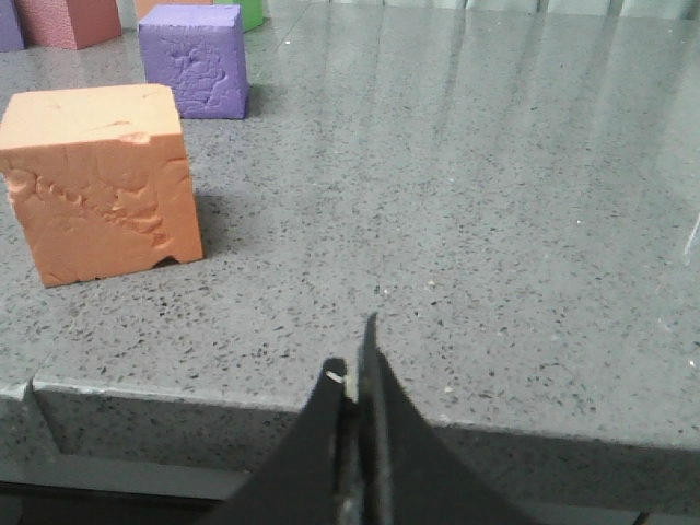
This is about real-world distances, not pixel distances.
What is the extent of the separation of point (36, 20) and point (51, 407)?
433mm

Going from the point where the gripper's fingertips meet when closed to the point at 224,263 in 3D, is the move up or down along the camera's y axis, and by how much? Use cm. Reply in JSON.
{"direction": "up", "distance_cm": 2.6}

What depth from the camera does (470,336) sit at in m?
0.201

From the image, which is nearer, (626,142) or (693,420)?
(693,420)

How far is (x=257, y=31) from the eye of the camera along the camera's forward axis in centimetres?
56.2

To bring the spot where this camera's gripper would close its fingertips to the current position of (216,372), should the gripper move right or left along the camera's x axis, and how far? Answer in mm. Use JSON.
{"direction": "left", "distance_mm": 47}

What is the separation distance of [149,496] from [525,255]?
0.183 metres

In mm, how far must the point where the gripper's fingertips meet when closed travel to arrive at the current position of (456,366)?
81

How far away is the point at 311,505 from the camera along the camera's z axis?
0.065 m

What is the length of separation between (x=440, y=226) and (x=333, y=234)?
0.053 m

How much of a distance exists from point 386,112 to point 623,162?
0.518ft

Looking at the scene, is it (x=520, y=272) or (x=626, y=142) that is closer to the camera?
(x=520, y=272)

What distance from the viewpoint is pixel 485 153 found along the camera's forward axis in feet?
1.092

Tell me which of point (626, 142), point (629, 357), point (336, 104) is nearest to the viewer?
point (629, 357)

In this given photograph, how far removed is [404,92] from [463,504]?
390mm

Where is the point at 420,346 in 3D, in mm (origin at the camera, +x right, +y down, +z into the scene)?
(27, 35, 196)

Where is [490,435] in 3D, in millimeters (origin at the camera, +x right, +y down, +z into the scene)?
(45, 58, 169)

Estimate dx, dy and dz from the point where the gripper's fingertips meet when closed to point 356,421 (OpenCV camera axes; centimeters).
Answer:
(-0.1, -0.1, -1.8)

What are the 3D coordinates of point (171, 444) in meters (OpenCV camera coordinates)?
(-0.060, 0.066, 0.185)

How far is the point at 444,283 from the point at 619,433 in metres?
0.084

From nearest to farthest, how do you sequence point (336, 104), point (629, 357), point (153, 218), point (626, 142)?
point (629, 357) → point (153, 218) → point (626, 142) → point (336, 104)

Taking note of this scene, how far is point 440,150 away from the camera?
1.100 feet

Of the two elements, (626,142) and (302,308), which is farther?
(626,142)

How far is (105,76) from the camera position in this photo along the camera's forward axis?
43.1 cm

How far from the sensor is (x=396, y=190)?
29.2 cm

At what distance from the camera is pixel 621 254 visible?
248 mm

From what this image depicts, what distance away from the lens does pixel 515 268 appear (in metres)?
0.237
